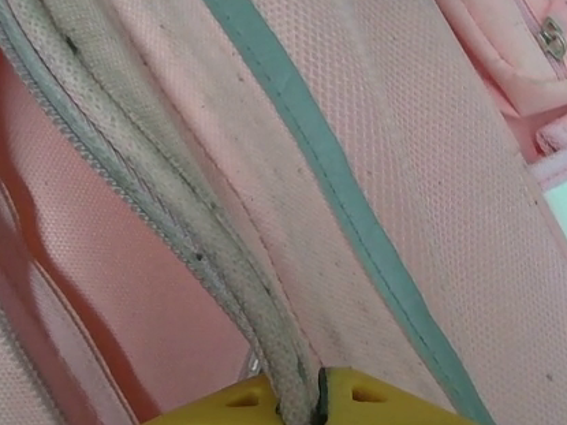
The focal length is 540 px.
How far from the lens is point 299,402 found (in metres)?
0.076

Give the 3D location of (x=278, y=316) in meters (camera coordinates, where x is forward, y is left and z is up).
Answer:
(0.076, 0.001, -0.015)

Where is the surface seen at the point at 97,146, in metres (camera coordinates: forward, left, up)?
(0.079, 0.027, 0.010)

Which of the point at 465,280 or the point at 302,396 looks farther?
the point at 465,280

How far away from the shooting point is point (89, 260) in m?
0.135

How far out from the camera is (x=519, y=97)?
0.181m

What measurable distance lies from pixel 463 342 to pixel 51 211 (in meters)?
0.111

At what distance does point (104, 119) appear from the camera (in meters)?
0.079

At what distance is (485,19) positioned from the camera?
0.604 ft

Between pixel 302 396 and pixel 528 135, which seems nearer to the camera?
pixel 302 396

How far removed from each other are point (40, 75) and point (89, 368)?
76 mm

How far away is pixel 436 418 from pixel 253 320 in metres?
0.028

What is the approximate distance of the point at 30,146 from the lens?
0.134 m

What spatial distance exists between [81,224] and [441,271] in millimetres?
94

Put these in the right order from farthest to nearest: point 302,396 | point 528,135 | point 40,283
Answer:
point 528,135
point 40,283
point 302,396

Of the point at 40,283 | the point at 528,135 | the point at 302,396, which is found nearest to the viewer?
the point at 302,396

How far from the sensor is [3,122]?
134 mm

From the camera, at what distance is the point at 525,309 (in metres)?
0.149

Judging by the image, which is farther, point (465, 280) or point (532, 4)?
point (532, 4)

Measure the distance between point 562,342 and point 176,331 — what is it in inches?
4.26

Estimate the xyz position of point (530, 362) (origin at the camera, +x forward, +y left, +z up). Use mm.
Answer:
(145, -69, -42)

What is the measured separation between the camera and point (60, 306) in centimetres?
13.1

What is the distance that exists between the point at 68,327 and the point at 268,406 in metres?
0.072
